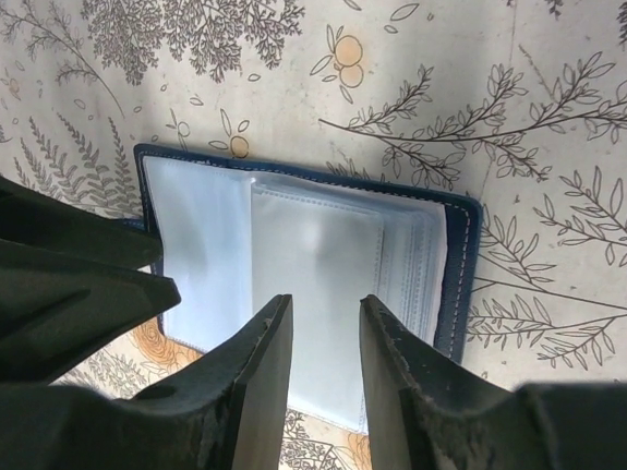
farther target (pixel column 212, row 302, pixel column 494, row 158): pixel column 212, row 302
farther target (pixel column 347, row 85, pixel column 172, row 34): pixel column 172, row 34
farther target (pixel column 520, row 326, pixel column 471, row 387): pixel column 520, row 326
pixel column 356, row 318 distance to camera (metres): 0.176
